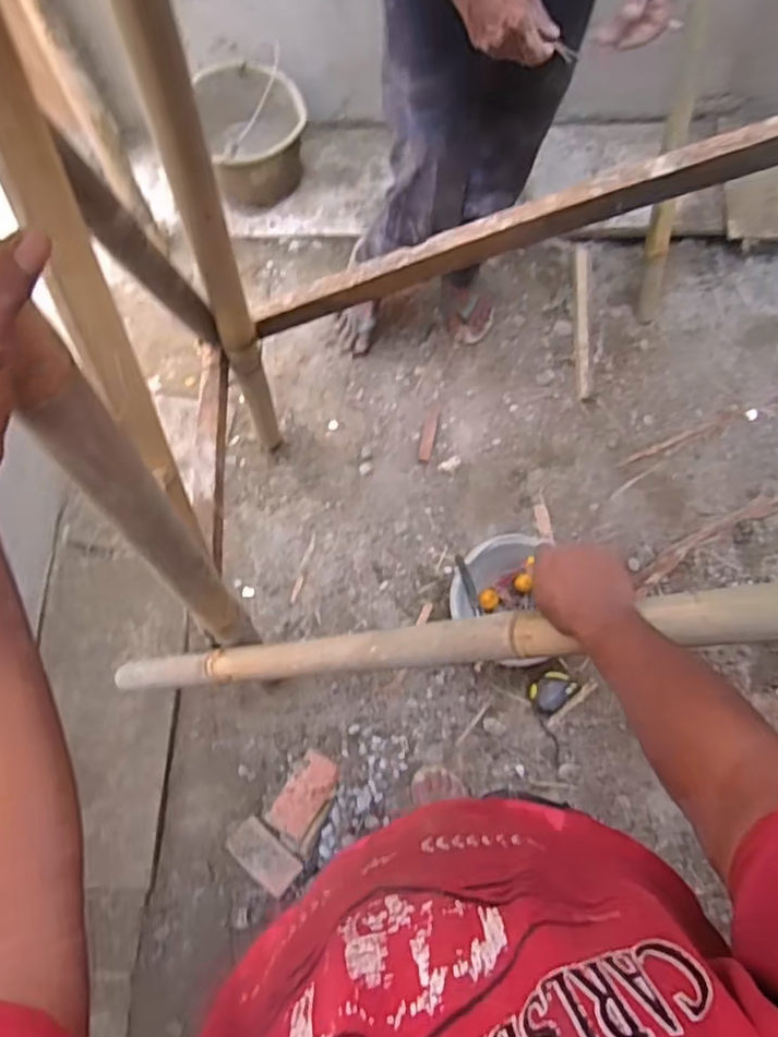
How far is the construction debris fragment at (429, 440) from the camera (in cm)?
163.0
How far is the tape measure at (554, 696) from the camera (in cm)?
144.3
